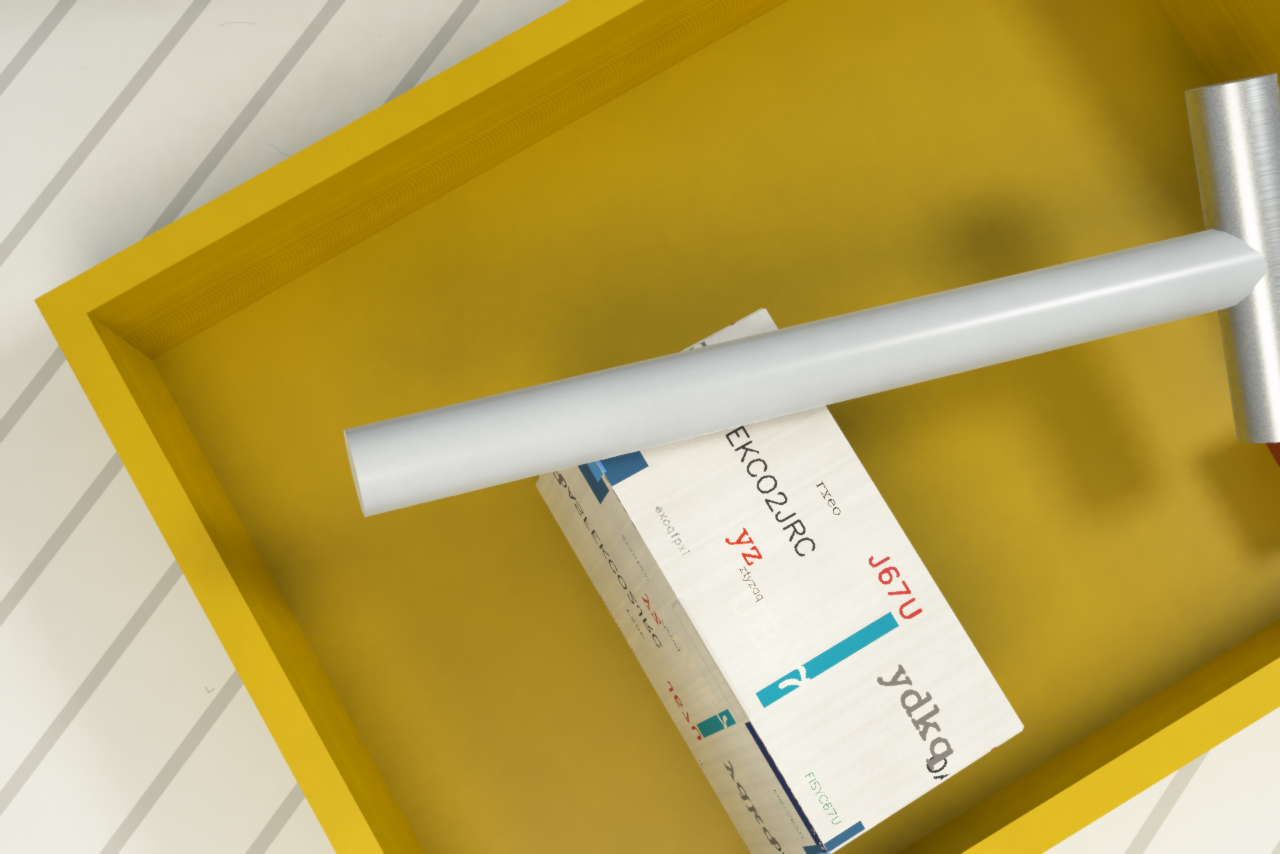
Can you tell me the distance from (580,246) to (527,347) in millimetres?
41

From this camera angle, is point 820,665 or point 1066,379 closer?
point 820,665

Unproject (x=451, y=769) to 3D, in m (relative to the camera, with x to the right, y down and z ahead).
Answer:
(-0.064, 0.116, 0.588)

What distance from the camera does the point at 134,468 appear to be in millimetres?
533

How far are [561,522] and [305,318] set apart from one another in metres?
0.120

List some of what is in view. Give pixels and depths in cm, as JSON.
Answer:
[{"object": "hammer", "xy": [891, 340], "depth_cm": 50.0}]

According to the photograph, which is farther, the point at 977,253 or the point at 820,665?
the point at 977,253

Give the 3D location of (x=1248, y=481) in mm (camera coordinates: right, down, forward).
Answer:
(210, 19, 602)

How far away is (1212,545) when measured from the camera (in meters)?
0.599

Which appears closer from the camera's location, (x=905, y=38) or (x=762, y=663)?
(x=762, y=663)

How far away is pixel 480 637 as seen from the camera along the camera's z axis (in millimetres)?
595

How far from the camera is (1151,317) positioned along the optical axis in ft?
1.712

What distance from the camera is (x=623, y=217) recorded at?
61.9cm

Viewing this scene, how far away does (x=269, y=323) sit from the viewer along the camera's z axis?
0.614 meters

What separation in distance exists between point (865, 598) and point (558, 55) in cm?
20.0

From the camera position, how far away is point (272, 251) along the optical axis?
57.9 centimetres

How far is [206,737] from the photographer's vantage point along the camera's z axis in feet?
1.945

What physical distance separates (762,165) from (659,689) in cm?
19.0
